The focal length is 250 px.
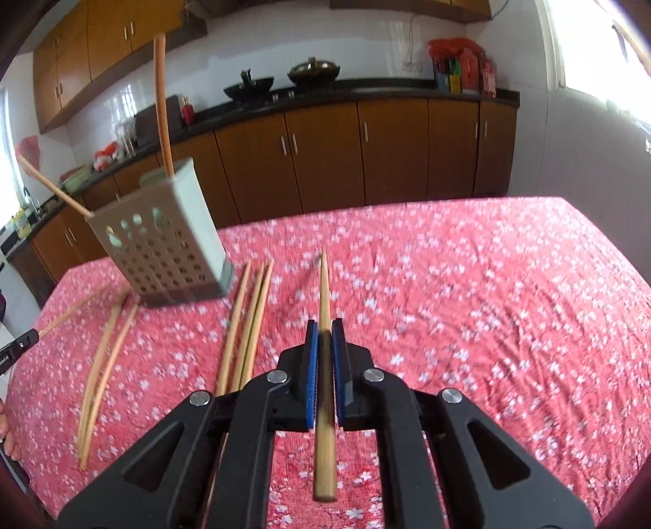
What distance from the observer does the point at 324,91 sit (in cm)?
123.7

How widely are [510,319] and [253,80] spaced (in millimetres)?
1480

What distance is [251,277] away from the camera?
11.25 inches

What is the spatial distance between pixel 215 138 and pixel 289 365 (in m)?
1.373

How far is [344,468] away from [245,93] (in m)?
1.566

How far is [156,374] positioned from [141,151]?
1.501 m

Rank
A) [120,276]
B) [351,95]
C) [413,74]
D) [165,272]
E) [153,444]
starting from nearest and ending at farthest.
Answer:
1. [153,444]
2. [165,272]
3. [120,276]
4. [351,95]
5. [413,74]

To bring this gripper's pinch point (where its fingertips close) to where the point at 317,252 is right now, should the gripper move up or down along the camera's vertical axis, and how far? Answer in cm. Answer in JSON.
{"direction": "up", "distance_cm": 5.2}

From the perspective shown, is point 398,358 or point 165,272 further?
point 165,272

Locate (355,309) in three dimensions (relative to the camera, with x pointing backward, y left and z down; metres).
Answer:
(-0.233, -0.029, 0.043)

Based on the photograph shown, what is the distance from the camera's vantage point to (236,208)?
1.402m

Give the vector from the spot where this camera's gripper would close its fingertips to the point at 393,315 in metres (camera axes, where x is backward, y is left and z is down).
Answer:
(-0.092, -0.062, 0.010)

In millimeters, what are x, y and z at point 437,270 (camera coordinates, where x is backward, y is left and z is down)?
(-258, -124, 6)

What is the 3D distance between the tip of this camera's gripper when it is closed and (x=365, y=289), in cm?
12.9

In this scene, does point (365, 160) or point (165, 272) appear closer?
point (165, 272)

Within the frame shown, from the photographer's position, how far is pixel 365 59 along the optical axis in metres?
1.341

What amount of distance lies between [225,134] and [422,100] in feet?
3.547

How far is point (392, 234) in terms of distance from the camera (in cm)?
31.9

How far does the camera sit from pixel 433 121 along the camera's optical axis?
117.2 centimetres

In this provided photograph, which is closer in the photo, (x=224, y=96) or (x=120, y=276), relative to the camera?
(x=120, y=276)

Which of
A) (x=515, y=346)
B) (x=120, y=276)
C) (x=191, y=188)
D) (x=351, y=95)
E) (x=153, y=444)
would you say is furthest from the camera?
(x=351, y=95)

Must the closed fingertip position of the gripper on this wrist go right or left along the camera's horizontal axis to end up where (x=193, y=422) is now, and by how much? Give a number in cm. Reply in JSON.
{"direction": "left", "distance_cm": 3.6}

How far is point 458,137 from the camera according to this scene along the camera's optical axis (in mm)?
1234

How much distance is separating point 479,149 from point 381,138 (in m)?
0.697

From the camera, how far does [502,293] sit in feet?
0.708

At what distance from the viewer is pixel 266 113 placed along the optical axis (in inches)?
42.64

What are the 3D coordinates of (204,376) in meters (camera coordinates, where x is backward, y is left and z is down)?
(-0.189, 0.107, 0.099)
